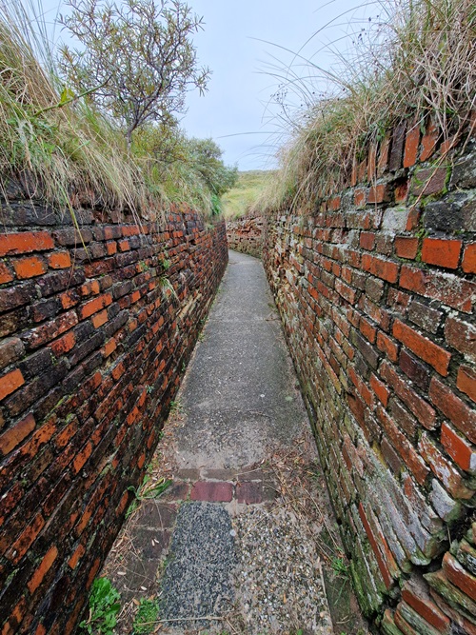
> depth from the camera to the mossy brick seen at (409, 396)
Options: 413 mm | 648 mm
648 mm
